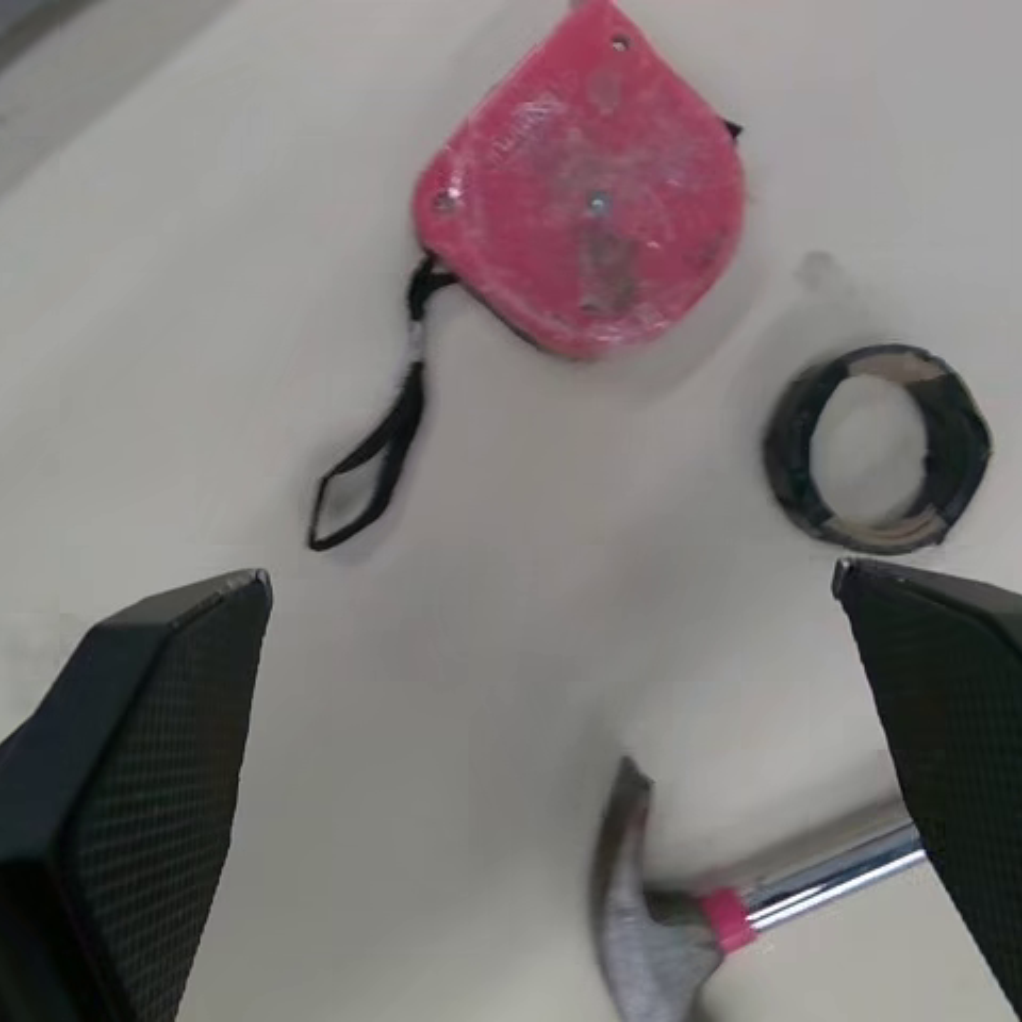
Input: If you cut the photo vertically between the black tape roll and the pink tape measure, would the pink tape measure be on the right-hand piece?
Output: No
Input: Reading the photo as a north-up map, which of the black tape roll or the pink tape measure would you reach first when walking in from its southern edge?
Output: The black tape roll
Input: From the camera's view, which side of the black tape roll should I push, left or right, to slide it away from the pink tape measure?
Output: Left
